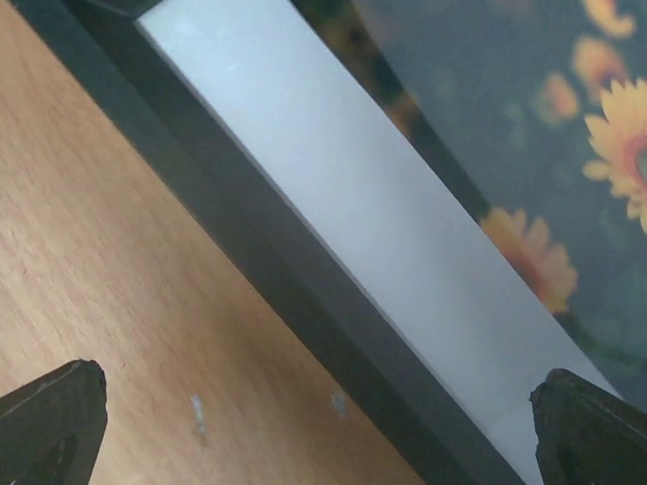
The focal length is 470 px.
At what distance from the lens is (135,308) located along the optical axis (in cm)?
14.6

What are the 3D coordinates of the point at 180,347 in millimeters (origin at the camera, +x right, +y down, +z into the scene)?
(-45, 33, 147)

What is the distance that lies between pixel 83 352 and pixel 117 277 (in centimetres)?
2.5

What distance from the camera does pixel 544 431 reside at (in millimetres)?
92

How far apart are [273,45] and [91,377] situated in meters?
0.12

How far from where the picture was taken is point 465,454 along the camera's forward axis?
0.498 ft

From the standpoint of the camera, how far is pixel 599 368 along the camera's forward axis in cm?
17.3

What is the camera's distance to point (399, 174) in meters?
0.16

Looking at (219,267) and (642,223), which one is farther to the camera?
(642,223)

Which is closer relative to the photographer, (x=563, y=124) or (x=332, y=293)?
(x=332, y=293)

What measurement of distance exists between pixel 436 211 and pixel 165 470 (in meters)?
0.12

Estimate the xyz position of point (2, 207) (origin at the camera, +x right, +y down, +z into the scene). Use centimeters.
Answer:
(-9.9, -1.1, 14.0)

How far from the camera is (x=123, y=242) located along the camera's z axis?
0.15m

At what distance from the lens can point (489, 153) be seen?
17.0 cm

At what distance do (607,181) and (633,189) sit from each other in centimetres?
1.2

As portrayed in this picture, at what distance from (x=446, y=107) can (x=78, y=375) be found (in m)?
0.14

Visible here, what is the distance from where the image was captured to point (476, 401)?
0.16 meters

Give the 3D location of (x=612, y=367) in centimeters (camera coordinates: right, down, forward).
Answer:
(10.7, 4.6, 17.4)

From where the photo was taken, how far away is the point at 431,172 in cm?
16.5

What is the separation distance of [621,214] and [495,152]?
5.7 cm
